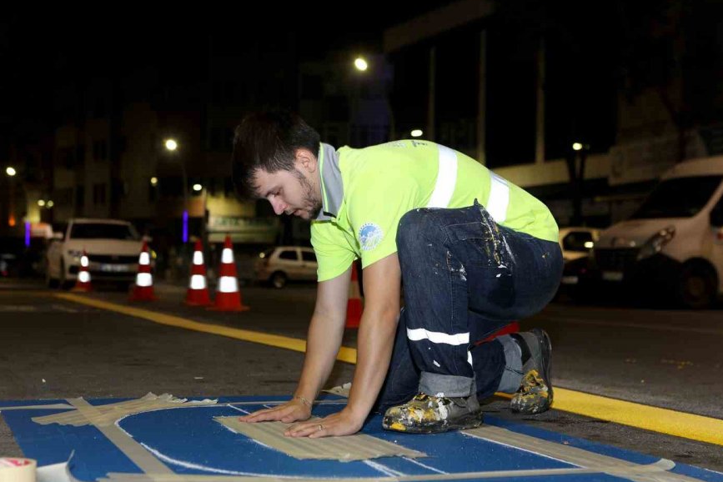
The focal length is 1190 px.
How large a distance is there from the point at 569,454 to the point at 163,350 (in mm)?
5200

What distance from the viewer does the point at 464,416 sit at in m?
4.73

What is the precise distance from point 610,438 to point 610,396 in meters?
1.64

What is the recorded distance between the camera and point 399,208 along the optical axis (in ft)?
14.9

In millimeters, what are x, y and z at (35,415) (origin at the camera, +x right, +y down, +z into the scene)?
(-1407, 754, 5123)

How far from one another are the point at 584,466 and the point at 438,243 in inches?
41.6

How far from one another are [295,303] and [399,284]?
14.3 m

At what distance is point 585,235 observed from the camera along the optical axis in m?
27.2

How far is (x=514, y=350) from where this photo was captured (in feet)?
17.6

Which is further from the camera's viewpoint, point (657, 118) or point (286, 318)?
point (657, 118)

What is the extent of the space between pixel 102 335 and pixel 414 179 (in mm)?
6423

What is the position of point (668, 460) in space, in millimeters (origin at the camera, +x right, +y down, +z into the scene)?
(1072, 768, 4166)

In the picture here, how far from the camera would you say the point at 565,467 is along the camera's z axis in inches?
158

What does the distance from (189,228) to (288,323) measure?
66.0m

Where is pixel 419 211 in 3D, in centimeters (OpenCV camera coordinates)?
(22, -11, 461)

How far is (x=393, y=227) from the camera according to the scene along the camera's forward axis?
4491mm

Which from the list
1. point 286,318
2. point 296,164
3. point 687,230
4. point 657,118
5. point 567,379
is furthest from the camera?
point 657,118

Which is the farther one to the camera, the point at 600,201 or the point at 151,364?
the point at 600,201

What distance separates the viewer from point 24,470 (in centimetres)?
332

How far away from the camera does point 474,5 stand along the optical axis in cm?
4920

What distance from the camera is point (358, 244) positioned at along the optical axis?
4.84 metres

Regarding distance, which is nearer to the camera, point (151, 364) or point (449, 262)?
point (449, 262)

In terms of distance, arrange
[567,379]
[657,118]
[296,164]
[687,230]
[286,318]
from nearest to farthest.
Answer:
[296,164] → [567,379] → [286,318] → [687,230] → [657,118]
